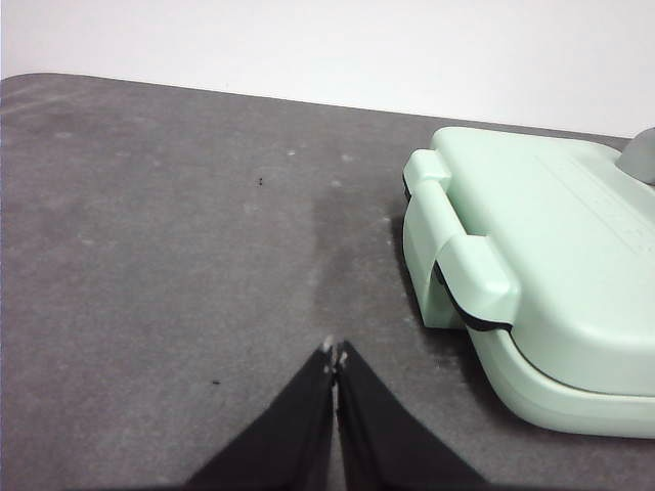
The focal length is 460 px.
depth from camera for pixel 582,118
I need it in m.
0.733
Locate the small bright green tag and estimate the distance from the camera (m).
Not visible
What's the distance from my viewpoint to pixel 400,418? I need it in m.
0.083
